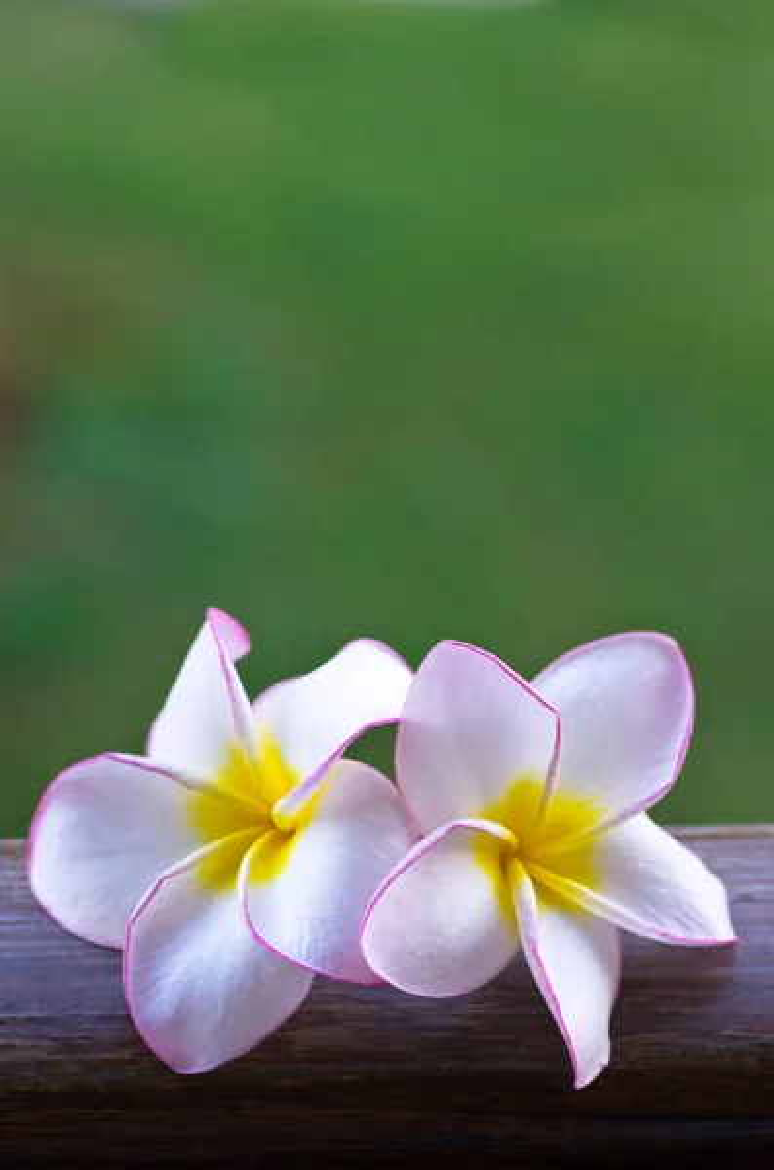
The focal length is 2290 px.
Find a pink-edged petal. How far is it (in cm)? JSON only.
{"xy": [203, 970], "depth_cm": 41.2}
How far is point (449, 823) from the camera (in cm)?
40.9
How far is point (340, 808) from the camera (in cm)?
41.9
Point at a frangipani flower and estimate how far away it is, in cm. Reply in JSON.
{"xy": [229, 845], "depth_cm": 42.9}
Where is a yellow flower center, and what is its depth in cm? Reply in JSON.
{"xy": [244, 816], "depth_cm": 43.7}
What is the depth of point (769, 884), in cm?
45.6
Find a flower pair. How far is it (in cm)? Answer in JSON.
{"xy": [375, 851], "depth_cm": 41.4}
